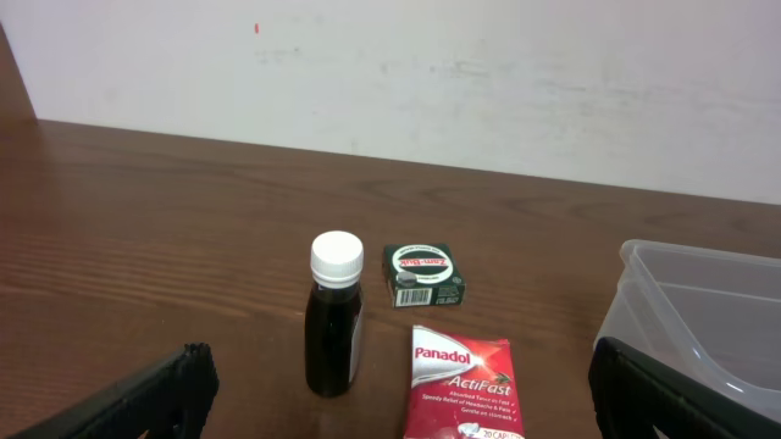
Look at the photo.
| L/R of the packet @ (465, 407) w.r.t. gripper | right |
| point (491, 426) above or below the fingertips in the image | below |
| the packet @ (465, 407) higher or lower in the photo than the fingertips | lower |
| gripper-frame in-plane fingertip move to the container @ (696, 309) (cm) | 24.1 right, 12.8 down |
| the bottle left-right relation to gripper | left |
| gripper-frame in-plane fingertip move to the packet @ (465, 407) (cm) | 4.3 right, 13.0 down |
